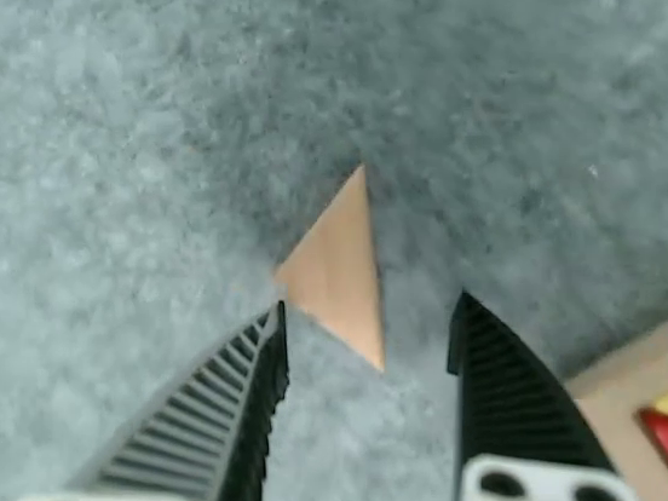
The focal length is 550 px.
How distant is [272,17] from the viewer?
0.428 feet

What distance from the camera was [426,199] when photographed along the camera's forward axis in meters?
0.132

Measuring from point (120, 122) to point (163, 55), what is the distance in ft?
0.068

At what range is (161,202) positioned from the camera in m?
0.143

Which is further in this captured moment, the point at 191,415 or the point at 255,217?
the point at 255,217

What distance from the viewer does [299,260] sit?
13.9 centimetres

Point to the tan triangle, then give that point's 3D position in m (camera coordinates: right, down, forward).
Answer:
(335, 271), at (0.000, 0.005, 0.137)

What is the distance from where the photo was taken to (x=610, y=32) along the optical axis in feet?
0.384

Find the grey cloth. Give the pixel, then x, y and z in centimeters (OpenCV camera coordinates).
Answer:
[142,99], at (-4.8, -3.8, 13.9)

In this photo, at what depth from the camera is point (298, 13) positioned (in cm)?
12.9

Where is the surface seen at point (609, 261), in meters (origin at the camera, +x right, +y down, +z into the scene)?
(0.064, 0.003, 0.127)

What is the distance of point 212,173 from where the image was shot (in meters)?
0.140

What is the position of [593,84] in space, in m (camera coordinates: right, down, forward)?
(0.057, -0.037, 0.120)

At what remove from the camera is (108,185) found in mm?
145

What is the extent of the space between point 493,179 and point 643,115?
0.112 ft

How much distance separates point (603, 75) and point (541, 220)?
34 mm

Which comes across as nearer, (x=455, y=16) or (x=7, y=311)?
(x=455, y=16)

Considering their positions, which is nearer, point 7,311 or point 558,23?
point 558,23

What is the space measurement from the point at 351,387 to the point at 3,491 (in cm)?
11.6
